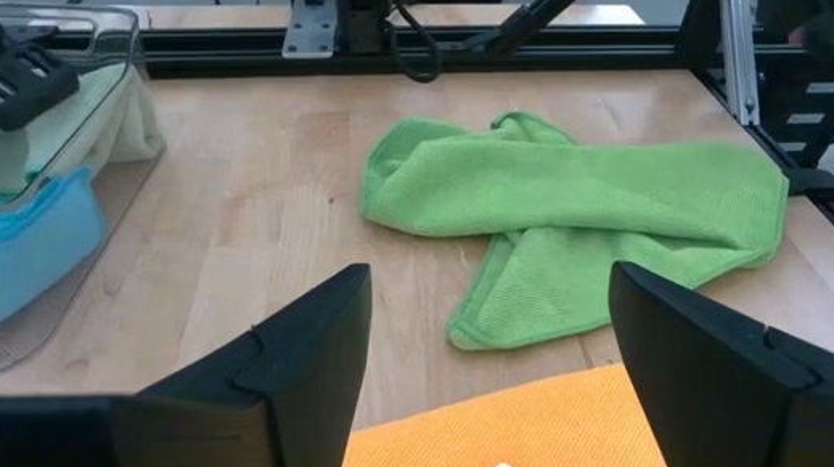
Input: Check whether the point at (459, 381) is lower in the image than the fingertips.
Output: Yes.
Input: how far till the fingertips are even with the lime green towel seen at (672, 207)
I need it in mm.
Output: Roughly 260 mm.
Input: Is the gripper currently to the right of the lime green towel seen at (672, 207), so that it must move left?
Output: No.
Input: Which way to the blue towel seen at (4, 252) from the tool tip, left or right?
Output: I'd say left.
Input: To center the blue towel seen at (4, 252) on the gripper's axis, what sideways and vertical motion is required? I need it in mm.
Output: To center the blue towel seen at (4, 252) on the tool axis, the gripper moves 258 mm to the left and 71 mm down.
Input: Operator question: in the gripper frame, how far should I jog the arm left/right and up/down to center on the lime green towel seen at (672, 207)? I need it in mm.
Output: It's 155 mm to the right and 81 mm down in the gripper's frame.
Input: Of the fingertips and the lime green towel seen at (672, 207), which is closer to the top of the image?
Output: The lime green towel seen at (672, 207) is nearer the top of the image than the fingertips.
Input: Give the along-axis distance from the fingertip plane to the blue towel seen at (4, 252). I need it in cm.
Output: Approximately 16.3 cm.
